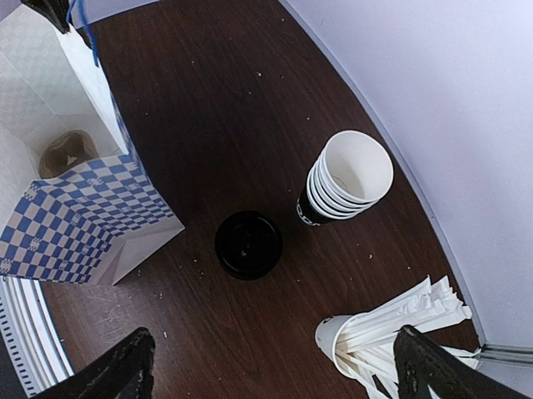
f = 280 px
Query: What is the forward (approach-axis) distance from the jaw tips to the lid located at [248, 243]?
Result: Approx. 26.2 centimetres
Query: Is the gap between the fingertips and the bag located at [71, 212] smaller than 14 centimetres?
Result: No
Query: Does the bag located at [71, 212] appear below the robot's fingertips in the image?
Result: No
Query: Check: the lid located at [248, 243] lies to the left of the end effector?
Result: Yes
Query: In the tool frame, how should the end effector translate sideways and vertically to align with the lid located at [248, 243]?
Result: Left: 3.3 centimetres and down: 12.3 centimetres
